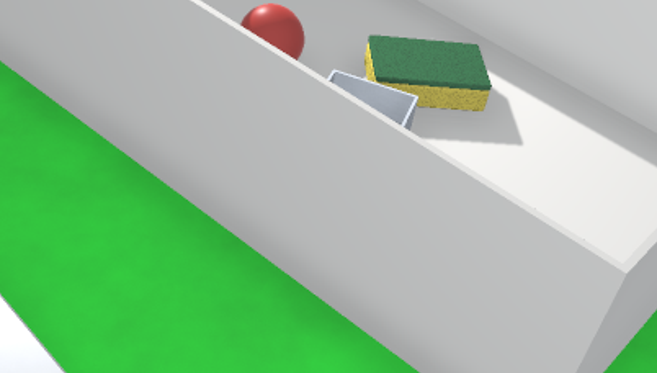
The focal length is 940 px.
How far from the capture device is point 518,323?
0.548m

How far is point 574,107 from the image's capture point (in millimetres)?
895

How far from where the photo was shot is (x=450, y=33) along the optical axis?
96.4 centimetres

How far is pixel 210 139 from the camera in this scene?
2.206 feet

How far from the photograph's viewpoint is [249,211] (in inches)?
26.75

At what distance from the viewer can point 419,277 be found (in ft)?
1.930
